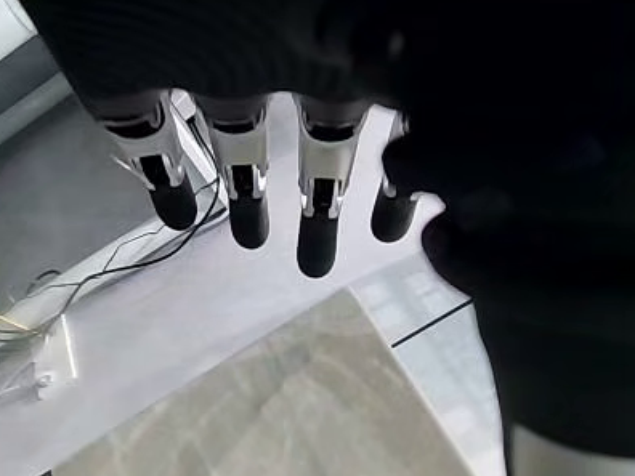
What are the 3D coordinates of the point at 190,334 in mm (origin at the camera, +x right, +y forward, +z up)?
(-218, 832, -165)

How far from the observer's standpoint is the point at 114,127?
12.0 cm

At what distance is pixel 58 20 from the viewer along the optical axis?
0.070 metres

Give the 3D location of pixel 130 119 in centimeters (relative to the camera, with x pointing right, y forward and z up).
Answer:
(-4.2, 11.5, 2.6)

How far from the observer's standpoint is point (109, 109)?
0.315ft

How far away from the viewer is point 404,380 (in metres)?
0.203

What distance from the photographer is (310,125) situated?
0.140 meters

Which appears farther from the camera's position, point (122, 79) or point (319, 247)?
point (319, 247)

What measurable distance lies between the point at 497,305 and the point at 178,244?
3.083ft

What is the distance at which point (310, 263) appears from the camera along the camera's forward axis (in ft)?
0.618

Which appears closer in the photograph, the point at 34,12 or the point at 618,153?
the point at 618,153

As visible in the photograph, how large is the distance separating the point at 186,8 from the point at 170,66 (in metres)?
0.012

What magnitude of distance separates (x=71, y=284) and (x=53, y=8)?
0.992m

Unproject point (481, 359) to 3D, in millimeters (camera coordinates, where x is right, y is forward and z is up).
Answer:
(222, 671, -166)

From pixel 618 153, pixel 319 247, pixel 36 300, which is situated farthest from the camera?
pixel 36 300

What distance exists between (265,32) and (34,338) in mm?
1022

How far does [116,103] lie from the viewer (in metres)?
0.091

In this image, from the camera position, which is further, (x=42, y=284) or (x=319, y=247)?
(x=42, y=284)

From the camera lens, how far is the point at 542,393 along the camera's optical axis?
0.205ft

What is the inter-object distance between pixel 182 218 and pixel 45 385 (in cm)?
85.3

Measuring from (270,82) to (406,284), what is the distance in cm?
71.8

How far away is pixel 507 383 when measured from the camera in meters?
0.068

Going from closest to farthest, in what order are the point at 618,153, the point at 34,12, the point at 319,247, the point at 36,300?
1. the point at 618,153
2. the point at 34,12
3. the point at 319,247
4. the point at 36,300
